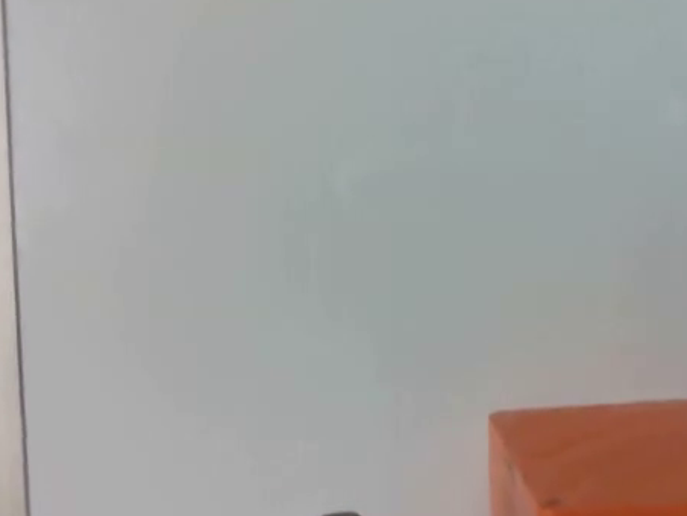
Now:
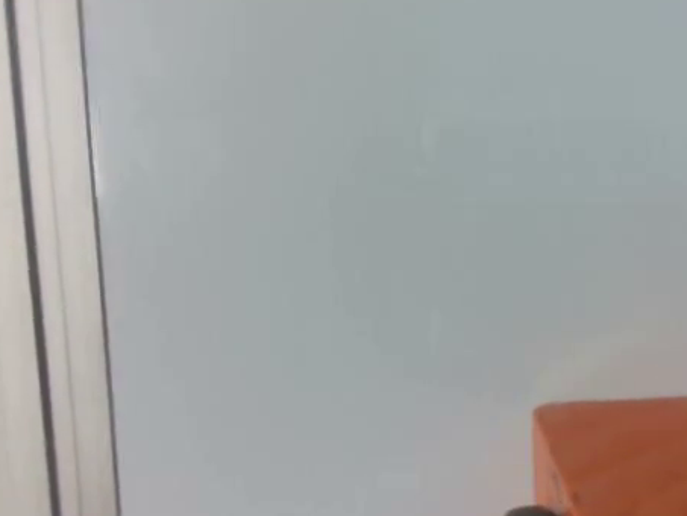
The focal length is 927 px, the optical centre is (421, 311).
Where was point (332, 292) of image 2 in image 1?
[230, 319]
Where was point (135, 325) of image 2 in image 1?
[48, 347]
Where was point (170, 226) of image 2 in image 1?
[83, 259]
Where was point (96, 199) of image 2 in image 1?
[15, 234]
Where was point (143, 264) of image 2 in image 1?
[57, 293]
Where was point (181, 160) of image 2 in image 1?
[94, 200]
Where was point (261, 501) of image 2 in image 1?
[161, 507]
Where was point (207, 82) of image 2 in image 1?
[119, 133]
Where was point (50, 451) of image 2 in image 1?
out of view
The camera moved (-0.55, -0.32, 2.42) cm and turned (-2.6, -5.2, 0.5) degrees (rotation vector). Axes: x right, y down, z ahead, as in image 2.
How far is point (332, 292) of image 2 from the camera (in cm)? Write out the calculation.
Match in image 1: (230, 319)
Lens distortion: small
Without the rotation = (230, 319) rotated by (2.6, 5.2, -0.5) degrees = (316, 278)
Parallax in x = 316 - 332 = -16 px
Pixels from centre = 316 - 421 = -105 px
Depth = (focal length · move right - pixels from centre · move ahead) / parallax = (927 · (-0.55) - (-105) · 2.42) / (-16) = (-509.85 - (-254.1)) / (-16) = -255.75 / (-16) = 16.0 cm
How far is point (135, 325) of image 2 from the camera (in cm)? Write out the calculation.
Match in image 1: (48, 347)
Lens distortion: small
Without the rotation = (48, 347) rotated by (2.6, 5.2, -0.5) degrees = (143, 307)
Parallax in y = 307 - 325 = -18 px
Pixels from centre = 307 - 311 = -4 px
Depth = (focal length · move down - pixels from centre · move ahead) / parallax = (927 · (-0.32) - (-4) · 2.42) / (-18) = (-296.64 - (-9.68)) / (-18) = -286.96 / (-18) = 15.9 cm
